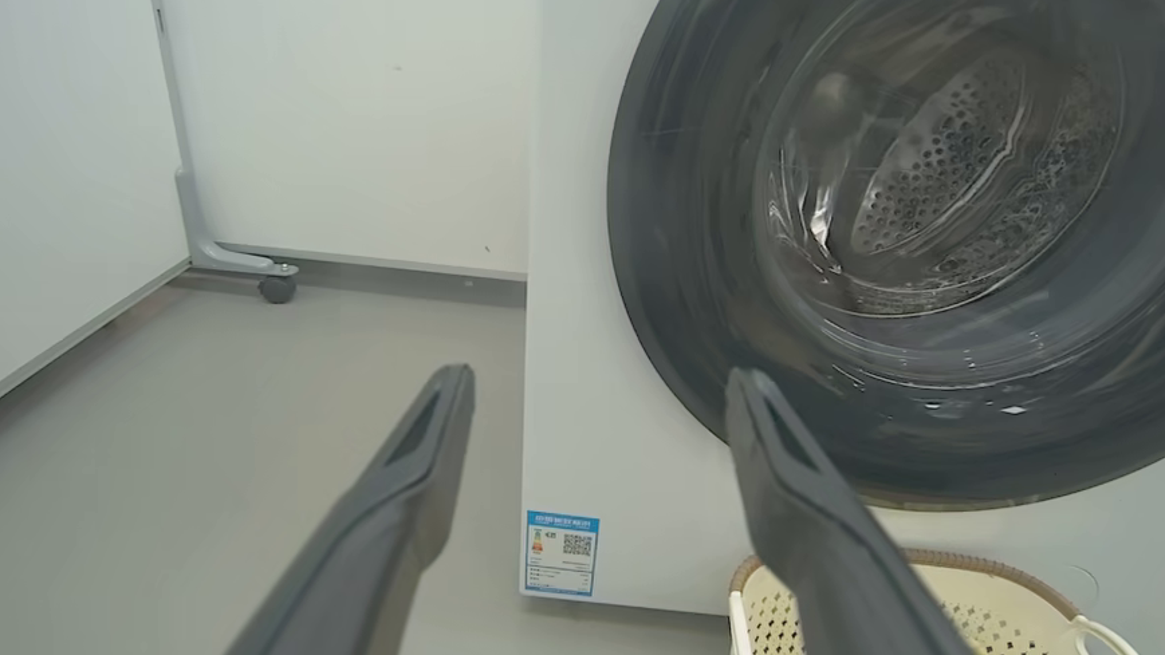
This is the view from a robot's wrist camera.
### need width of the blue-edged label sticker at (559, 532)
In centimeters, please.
6.3 cm

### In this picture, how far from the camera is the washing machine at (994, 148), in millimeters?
456 mm

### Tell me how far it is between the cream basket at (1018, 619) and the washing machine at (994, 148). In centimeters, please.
39.0 cm

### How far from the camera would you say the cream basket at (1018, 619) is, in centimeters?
54.0 cm

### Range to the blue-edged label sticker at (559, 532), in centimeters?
57.9 cm

